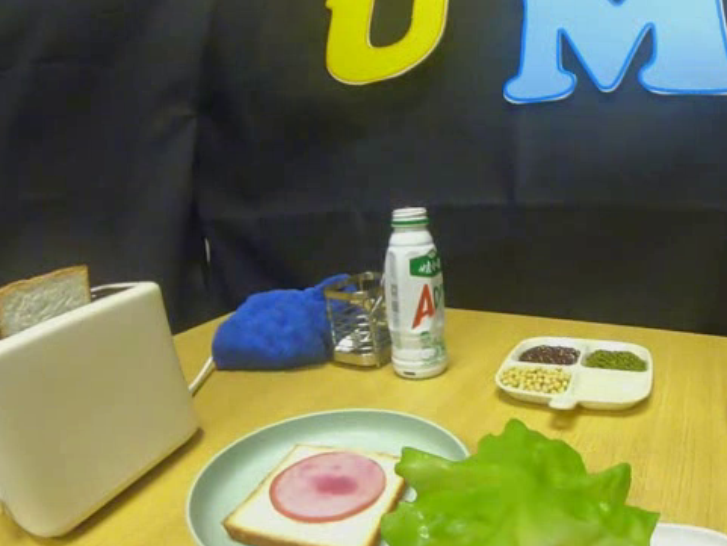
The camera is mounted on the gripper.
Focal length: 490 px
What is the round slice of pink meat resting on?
It is resting on a slice of bread.
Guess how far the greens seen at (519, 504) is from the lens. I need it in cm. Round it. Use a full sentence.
The camera depth at the greens seen at (519, 504) is 15 cm.
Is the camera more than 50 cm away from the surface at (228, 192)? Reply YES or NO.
YES
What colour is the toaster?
The toaster is an off-white cream colour.
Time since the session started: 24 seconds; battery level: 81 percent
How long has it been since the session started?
24 seconds
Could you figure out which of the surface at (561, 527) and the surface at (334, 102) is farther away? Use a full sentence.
Comparing the surface at (561, 527) with the surface at (334, 102), the object at greater depth is the surface at (334, 102).
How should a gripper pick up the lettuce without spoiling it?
Pinch it lightly and lift slowly, because the leaves could tear or bruise.
